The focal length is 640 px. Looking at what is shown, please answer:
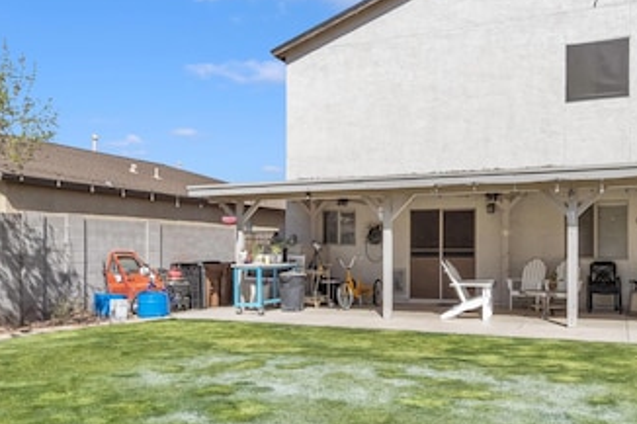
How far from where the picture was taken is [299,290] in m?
13.1

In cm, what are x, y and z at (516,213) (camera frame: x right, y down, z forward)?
(422, 5, 1348)

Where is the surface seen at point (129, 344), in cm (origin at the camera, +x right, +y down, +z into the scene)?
(-278, 196, 931)

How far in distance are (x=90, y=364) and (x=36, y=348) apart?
1806 mm

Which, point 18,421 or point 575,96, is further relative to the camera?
point 575,96

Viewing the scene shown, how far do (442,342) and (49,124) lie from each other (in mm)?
7491

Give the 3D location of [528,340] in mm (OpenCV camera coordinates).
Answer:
(3065, 1884, 9192)

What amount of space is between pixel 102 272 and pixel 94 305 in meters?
0.85

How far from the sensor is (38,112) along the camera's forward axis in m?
10.9

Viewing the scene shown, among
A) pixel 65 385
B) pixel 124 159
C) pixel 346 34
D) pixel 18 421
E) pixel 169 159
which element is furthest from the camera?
pixel 169 159

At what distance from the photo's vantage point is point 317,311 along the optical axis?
13.3 meters

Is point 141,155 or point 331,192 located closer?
point 331,192

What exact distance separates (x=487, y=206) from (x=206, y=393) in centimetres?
905

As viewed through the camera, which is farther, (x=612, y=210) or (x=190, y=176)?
(x=190, y=176)

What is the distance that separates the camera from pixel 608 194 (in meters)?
12.6

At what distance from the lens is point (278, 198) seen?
13.3 m

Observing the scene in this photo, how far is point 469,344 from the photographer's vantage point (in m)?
8.94

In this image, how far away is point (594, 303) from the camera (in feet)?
41.3

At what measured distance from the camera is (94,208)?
18.0 metres

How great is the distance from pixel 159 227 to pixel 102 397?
9.84 metres

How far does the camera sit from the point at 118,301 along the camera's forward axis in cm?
1263

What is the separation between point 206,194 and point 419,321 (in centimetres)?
500

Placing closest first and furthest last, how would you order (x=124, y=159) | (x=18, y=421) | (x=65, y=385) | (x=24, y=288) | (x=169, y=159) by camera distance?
(x=18, y=421) → (x=65, y=385) → (x=24, y=288) → (x=124, y=159) → (x=169, y=159)
